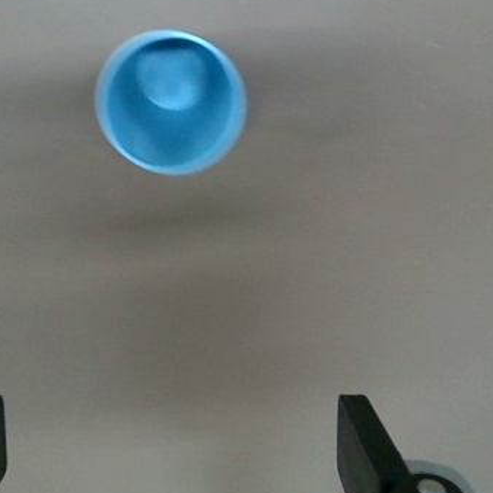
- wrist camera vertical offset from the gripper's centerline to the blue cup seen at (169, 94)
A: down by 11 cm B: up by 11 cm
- B
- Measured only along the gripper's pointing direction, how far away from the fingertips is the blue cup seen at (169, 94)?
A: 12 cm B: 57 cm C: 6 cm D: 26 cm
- D
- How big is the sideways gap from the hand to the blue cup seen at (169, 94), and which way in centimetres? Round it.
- Left by 2 cm
